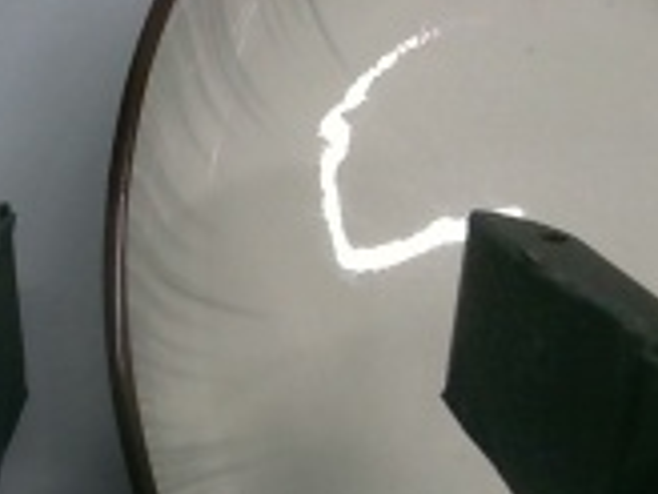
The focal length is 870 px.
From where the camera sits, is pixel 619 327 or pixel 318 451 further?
pixel 318 451

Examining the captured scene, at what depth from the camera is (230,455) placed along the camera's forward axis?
0.365ft

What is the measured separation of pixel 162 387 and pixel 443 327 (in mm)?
46

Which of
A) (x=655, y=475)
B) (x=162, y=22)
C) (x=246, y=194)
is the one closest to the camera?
(x=655, y=475)

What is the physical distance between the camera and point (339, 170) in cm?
13.4

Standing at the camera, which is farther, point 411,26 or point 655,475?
point 411,26

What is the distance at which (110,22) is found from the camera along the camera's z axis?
0.135m

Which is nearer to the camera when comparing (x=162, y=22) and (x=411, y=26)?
(x=162, y=22)

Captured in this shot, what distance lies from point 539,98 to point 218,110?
0.214 ft

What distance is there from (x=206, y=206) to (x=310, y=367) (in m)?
0.027

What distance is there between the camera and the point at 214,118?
11.9 cm

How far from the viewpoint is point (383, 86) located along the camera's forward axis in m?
0.143

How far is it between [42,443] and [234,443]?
1.01 inches

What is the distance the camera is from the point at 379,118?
0.463 feet

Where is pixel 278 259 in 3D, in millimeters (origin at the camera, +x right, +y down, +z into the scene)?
(-7, 2, 124)

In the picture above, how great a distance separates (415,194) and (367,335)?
2.6 cm

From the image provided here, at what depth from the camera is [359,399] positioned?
124 mm

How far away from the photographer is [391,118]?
0.142 m

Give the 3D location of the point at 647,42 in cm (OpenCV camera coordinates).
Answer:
(5.7, -3.7, 17.4)

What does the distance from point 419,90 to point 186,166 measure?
0.048 meters

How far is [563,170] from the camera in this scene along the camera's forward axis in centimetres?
15.9

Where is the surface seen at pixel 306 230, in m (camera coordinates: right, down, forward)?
(-0.004, -0.002, 0.128)

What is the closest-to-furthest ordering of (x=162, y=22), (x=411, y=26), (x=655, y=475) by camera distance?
(x=655, y=475) < (x=162, y=22) < (x=411, y=26)
